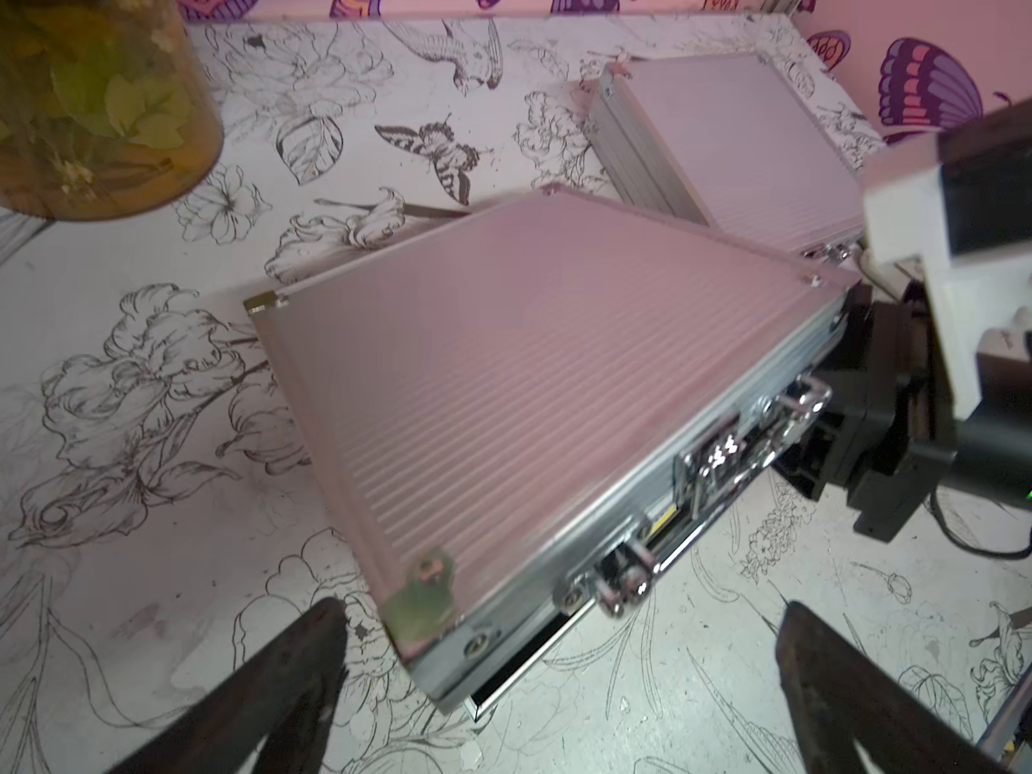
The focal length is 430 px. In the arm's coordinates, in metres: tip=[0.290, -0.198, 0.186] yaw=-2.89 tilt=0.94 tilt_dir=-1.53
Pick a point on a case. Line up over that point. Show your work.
Case: pixel (538, 375)
Where the gripper would land: (537, 620)
Error right in the picture ≈ 0.002 m
Error up in the picture ≈ 0.075 m
Picture right, in the arm's axes = (cos(yaw), sin(yaw)) = (cos(-2.89), sin(-2.89)) = (-0.969, -0.249)
Picture up, in the arm's axes = (-sin(yaw), cos(yaw)) = (0.249, -0.969)
Move = error right * picture right + error up * picture up = 0.002 * (-0.969, -0.249) + 0.075 * (0.249, -0.969) = (0.017, -0.073) m
Goal = tip + move = (0.290, -0.198) + (0.017, -0.073) = (0.307, -0.271) m
Length of the move = sqrt(0.017^2 + (-0.073)^2) = 0.075 m
Lined up to begin with (within 0.02 m)? 0.075 >= 0.02, so no
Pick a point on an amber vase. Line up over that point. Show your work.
Amber vase: pixel (91, 117)
Where the gripper would land: (537, 620)
Error right in the picture ≈ -0.237 m
Error up in the picture ≈ 0.230 m
Picture right, in the arm's axes = (cos(yaw), sin(yaw)) = (cos(-2.89), sin(-2.89)) = (-0.969, -0.249)
Picture up, in the arm's axes = (-sin(yaw), cos(yaw)) = (0.249, -0.969)
Move = error right * picture right + error up * picture up = -0.237 * (-0.969, -0.249) + 0.230 * (0.249, -0.969) = (0.287, -0.164) m
Goal = tip + move = (0.290, -0.198) + (0.287, -0.164) = (0.577, -0.362) m
Length of the move = sqrt(0.287^2 + (-0.164)^2) = 0.331 m
Lined up to begin with (within 0.02 m)? 0.331 >= 0.02, so no
